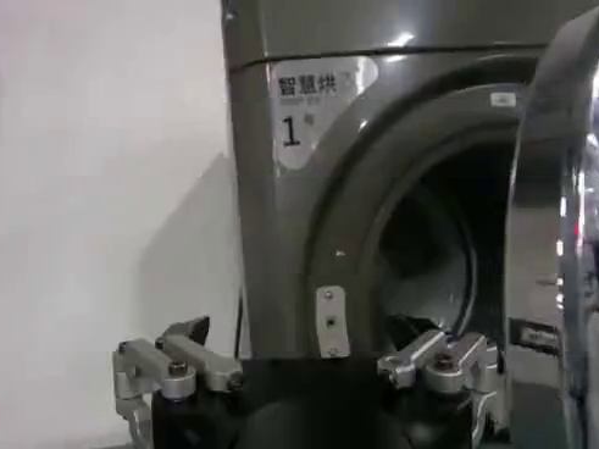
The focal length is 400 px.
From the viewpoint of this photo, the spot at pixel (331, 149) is 46 cm away.
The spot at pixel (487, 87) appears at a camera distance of 50 cm.
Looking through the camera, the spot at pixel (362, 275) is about 48 cm away.
